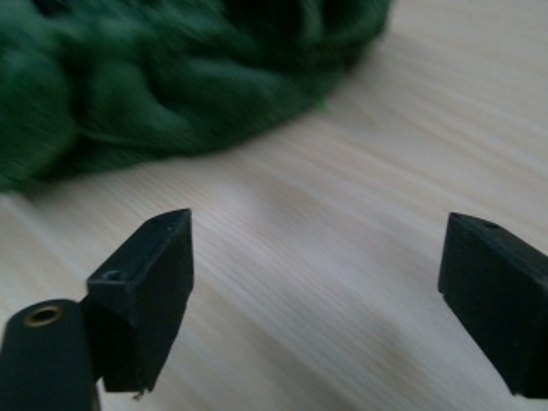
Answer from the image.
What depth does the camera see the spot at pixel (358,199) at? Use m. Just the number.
0.154

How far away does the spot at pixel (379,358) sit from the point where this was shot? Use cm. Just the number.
12.0

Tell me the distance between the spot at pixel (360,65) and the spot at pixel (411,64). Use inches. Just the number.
1.1

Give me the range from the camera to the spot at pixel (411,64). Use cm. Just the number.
20.1

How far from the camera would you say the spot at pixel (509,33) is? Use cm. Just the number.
21.4

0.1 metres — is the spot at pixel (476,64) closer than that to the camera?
No

